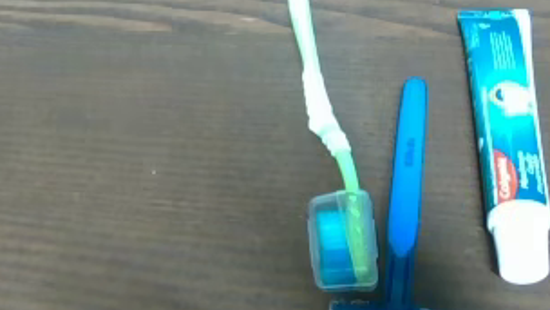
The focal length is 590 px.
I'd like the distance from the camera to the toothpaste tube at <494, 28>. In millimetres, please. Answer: Maybe 256 mm.
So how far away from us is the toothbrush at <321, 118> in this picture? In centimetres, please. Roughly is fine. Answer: It's 25 cm away.
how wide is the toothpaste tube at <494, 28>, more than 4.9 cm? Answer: nope
